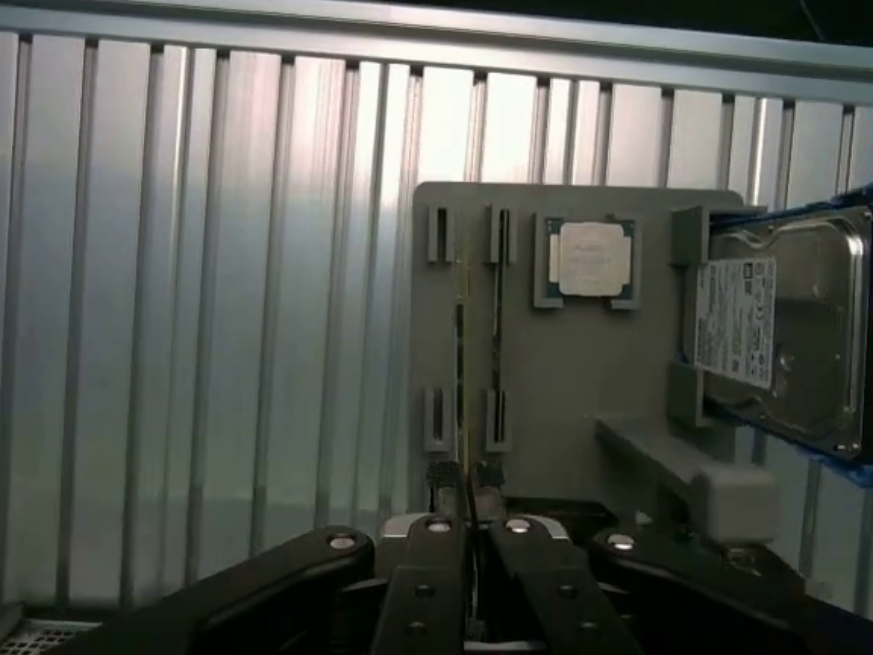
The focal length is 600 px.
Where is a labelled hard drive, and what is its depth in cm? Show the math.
Location: (799, 337)
Opposite edges: (796, 442), (805, 211)
Size in pixels = sqrt((805 - 796)^2 + (442 - 211)^2) = 231 px
True size ≈ 10.0 cm
Depth = focal length * true size / size in pixels = 600 * 10.0 / 231 = 26.0 cm
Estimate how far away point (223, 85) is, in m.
0.364
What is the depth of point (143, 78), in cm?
35.9
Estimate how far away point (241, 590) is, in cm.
8.4
